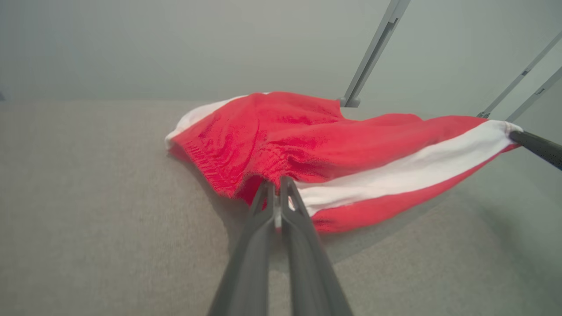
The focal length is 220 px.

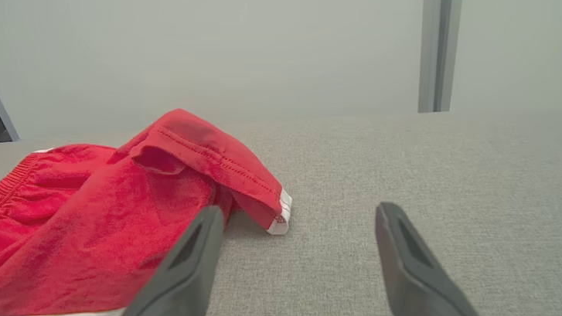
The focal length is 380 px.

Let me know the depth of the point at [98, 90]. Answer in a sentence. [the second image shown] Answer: That's 34.3 inches.
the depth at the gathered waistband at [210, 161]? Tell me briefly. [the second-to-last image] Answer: About 7.4 inches from the camera.
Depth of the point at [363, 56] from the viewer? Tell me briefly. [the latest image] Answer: 30.2 inches.
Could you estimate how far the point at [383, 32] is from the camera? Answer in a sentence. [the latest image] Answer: The camera is 29.2 inches from the point at [383, 32].
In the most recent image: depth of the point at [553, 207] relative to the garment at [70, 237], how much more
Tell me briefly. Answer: Roughly 2.3 inches farther from the camera.
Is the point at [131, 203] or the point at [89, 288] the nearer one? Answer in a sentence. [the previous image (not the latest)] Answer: It looks like the point at [89, 288] is nearer.
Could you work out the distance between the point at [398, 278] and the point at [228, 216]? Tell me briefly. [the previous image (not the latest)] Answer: approx 6.4 inches
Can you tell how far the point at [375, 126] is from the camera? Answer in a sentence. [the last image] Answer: The camera is 18.4 inches from the point at [375, 126].
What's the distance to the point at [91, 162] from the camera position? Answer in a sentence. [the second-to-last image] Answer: It's roughly 7.3 inches from the lens.
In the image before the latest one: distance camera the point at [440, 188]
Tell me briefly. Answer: 7.4 inches or so.
